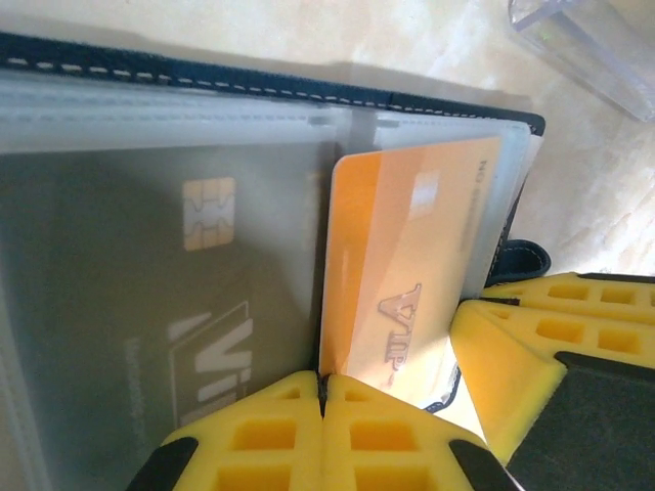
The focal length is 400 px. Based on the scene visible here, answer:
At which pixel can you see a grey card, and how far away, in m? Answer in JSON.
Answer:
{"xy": [154, 307], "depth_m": 0.068}

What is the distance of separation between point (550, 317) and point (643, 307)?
0.024 meters

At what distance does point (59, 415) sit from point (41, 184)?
0.039m

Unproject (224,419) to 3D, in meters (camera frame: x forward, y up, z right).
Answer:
(0.069, -0.029, -0.016)

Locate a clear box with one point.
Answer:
[594, 51]

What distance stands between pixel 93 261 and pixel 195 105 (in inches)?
1.12

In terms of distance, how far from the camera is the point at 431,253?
101 millimetres

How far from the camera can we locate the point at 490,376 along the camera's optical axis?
0.105 metres

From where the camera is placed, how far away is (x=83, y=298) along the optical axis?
0.202 ft

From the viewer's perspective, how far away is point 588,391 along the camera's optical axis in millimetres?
84

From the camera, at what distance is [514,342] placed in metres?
0.097

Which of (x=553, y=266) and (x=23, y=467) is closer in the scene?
(x=23, y=467)

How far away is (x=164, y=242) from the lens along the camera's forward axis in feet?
0.216

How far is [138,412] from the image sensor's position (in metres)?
0.074

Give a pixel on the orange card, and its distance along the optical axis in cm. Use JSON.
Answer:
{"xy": [409, 266], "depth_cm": 9.8}

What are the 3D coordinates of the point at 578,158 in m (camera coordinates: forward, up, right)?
(0.142, 0.032, 0.092)

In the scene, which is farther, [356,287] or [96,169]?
[356,287]

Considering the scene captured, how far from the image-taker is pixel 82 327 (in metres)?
0.063

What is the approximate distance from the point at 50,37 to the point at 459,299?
0.358 ft

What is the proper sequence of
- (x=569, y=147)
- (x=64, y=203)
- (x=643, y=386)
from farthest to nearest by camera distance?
1. (x=569, y=147)
2. (x=643, y=386)
3. (x=64, y=203)
